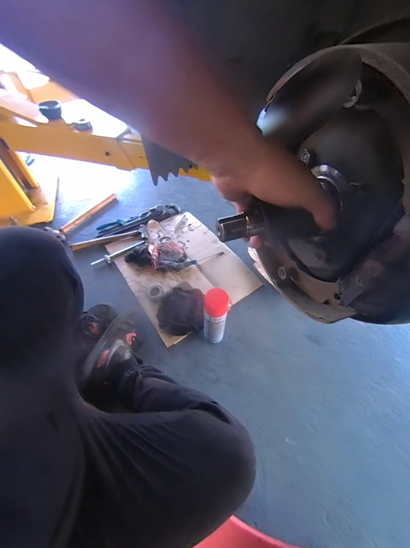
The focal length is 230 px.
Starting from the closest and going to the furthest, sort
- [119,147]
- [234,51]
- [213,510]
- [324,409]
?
1. [213,510]
2. [234,51]
3. [324,409]
4. [119,147]

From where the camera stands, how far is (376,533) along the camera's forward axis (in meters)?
0.504

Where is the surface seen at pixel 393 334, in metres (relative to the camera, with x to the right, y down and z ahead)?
(0.640, 0.204, 0.771)

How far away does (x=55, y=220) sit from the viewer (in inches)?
45.12

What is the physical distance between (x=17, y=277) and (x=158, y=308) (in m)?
0.463

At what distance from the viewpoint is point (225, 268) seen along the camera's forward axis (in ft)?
3.044

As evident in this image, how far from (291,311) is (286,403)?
0.303 m

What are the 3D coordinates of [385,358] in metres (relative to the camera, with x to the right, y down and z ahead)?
(0.580, 0.270, 0.729)

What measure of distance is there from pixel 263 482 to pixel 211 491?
28.3 centimetres

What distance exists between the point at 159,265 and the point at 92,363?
0.438 meters

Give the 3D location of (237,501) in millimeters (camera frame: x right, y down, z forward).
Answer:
(53, 368, 367)

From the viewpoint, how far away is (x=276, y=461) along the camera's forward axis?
0.565 metres

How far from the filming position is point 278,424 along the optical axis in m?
0.624

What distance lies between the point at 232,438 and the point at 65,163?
71.68 inches

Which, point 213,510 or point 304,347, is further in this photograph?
point 304,347

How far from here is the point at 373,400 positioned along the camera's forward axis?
0.653 metres

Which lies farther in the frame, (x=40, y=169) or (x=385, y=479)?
(x=40, y=169)

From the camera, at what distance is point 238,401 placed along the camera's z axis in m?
0.651

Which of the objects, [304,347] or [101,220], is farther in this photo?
[101,220]

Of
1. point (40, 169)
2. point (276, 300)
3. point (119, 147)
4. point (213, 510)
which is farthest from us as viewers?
point (40, 169)

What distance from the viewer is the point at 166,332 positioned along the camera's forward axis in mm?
767

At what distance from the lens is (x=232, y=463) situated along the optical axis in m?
0.373

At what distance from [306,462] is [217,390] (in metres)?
0.273
